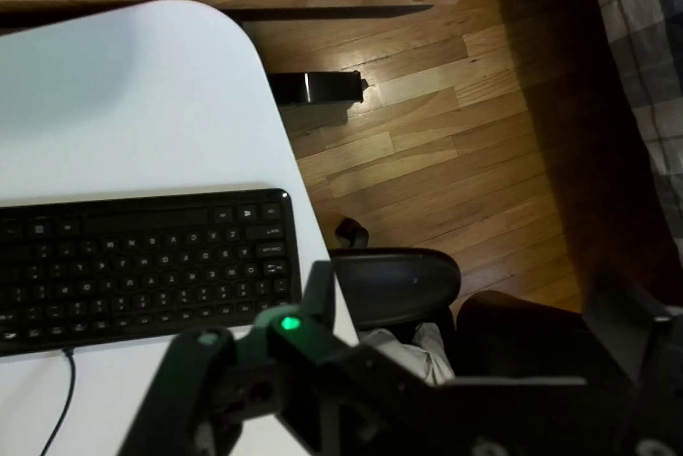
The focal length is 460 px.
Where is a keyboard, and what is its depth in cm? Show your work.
Pixel: (117, 270)
Edge pixels: (121, 200), (132, 338)
Size in the image = sqrt((132 - 121)**2 + (338 - 200)**2) = 138 px
Physical size ~ 13.6 cm
Distance = focal length * physical size / size in the image = 460 * 13.6 / 138 = 45.3 cm
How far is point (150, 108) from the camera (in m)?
0.467
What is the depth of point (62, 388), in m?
0.459
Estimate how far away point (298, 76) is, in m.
1.096
